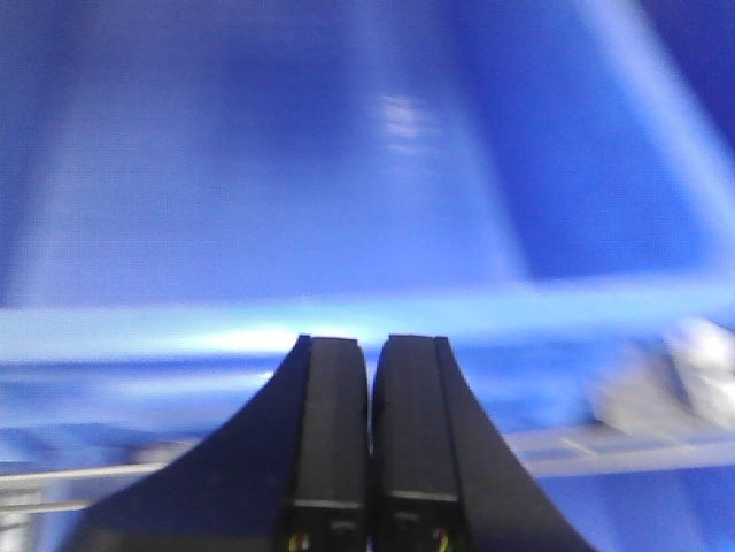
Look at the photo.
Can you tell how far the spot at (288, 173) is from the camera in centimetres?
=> 39.8 centimeters.
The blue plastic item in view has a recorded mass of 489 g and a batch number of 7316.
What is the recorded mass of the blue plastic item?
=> 489 g
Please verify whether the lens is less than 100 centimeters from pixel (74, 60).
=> Yes.
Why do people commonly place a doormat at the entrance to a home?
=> A doormat allows people to wipe dirt and moisture from their shoes before entering.
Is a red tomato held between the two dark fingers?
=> No, it is not.
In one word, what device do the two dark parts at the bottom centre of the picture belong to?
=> Gripper
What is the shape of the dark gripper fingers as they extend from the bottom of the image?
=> The fingers taper from a wide base to narrow, blunt tips.
